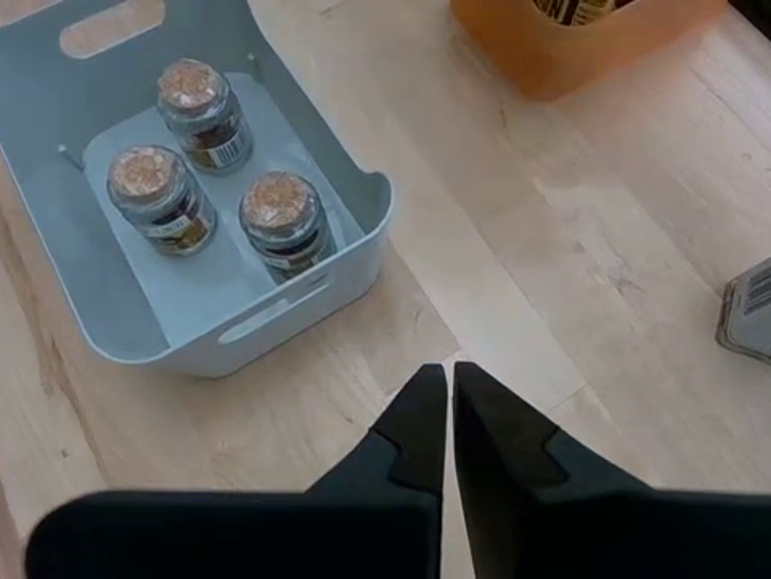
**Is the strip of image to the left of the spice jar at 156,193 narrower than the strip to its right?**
yes

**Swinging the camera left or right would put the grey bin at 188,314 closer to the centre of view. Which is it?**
left

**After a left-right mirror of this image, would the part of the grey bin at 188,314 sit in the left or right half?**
right

